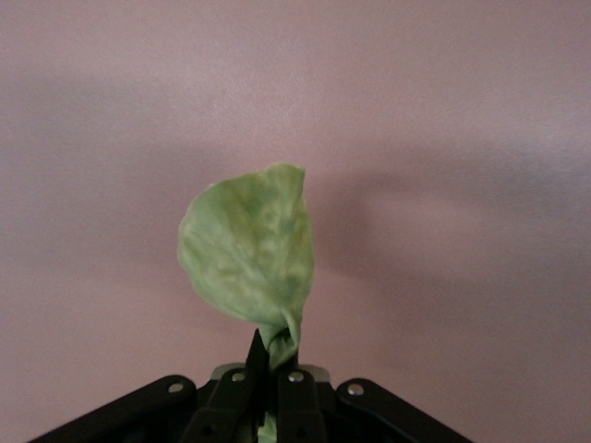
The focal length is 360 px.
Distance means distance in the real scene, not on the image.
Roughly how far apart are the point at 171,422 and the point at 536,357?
257mm

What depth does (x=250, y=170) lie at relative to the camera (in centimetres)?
24.2

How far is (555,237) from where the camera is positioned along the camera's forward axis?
23.0 centimetres

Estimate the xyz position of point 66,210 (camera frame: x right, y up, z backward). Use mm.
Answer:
(-176, 11, -269)

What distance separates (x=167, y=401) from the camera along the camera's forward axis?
0.10 m

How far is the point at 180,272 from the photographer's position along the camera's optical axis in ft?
0.89

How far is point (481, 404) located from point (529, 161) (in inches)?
7.17

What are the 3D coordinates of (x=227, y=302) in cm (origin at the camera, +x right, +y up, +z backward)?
(-2.7, -2.9, -13.5)

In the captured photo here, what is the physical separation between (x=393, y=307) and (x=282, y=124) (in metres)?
0.15

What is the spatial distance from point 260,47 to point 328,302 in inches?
6.97

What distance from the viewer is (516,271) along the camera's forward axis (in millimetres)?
239

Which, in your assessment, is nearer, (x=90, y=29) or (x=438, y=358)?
(x=90, y=29)

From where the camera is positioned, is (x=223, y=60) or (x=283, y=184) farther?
(x=223, y=60)

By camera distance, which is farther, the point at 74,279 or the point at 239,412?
the point at 74,279

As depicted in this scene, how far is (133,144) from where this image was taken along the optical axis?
24.9 cm

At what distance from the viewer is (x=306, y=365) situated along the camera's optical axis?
0.14 m

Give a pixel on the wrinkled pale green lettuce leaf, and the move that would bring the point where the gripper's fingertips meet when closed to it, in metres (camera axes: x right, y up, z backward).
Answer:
(250, 254), offset (-0.007, 0.052, 0.032)

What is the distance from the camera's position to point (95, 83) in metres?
0.24
